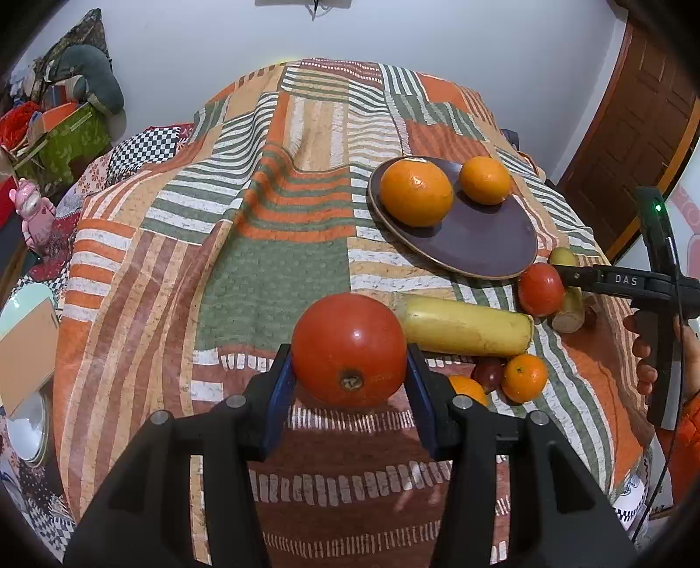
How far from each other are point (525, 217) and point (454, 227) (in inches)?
4.20

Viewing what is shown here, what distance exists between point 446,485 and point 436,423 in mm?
87

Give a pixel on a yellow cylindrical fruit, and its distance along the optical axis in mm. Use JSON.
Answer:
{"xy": [466, 328], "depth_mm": 156}

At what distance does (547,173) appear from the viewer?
1.688 m

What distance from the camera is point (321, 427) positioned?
0.427 ft

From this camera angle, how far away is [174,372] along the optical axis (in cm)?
13.0

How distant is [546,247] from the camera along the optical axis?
25.9 cm

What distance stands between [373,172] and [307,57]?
3.711 ft

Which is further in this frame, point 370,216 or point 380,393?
point 370,216

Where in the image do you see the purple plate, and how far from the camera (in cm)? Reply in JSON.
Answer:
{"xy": [477, 236], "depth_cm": 25.3}

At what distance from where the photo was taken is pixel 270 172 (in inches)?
9.22

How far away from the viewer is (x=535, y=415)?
0.061 metres

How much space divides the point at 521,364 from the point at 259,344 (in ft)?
0.561

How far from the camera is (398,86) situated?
18.51 inches

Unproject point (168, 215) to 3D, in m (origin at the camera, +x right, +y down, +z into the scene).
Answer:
(-0.172, -0.063, 0.205)

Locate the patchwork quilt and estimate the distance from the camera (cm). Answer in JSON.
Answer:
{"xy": [271, 280], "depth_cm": 19.2}

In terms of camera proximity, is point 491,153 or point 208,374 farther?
point 491,153

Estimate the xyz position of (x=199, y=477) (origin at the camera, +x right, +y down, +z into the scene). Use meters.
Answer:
(-0.079, 0.103, 0.096)

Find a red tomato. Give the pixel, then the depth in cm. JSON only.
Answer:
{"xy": [349, 350], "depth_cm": 9.2}

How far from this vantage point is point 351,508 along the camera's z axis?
0.316 ft

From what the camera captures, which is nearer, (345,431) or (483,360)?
(345,431)
